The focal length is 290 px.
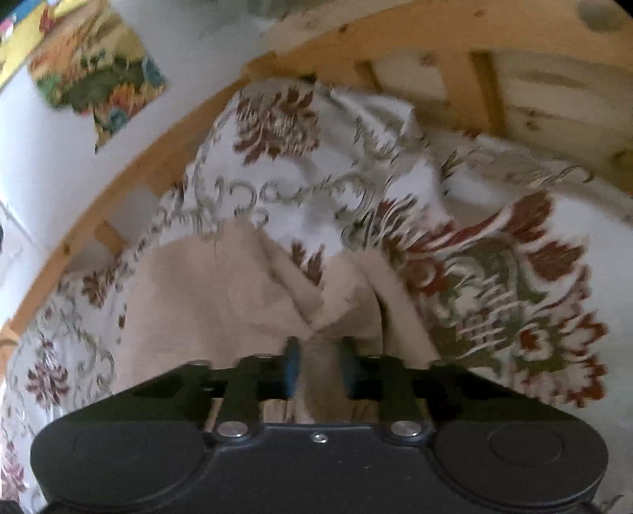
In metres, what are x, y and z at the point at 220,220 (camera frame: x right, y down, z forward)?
(-0.147, -0.078, 0.415)

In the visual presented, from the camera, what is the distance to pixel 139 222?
60.2 cm

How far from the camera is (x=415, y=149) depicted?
0.24 metres

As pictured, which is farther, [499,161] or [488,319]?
[499,161]

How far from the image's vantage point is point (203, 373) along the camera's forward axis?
77 mm

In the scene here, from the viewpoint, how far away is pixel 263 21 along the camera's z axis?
1.700 feet

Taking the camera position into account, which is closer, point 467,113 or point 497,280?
point 497,280

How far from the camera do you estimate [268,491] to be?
40mm

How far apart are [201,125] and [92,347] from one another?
528mm

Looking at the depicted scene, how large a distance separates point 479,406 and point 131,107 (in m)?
0.78

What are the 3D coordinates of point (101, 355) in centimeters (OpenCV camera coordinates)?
(-39.0, 14.7, 40.6)

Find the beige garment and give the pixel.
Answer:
(222,285)

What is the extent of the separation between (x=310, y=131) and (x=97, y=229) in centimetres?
54.8

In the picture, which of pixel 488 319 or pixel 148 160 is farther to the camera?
pixel 148 160

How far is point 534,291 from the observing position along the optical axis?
11.4cm

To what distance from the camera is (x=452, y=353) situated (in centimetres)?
14.3

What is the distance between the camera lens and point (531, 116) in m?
0.20

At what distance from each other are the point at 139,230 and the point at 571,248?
29.72 inches
